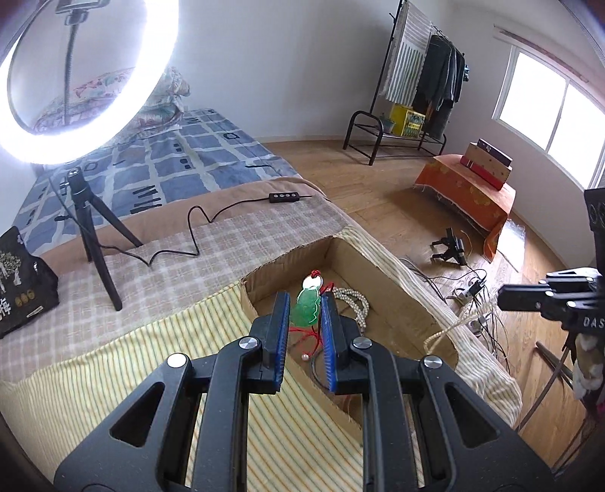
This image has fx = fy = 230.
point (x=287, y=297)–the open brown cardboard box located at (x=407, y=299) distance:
23.9 centimeters.
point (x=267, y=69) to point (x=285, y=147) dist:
61.7 centimeters.
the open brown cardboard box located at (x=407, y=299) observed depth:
28.9 centimeters.
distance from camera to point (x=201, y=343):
25.0 centimeters.
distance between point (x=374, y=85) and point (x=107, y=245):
237.0 centimeters.
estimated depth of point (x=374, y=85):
182.7 centimeters.
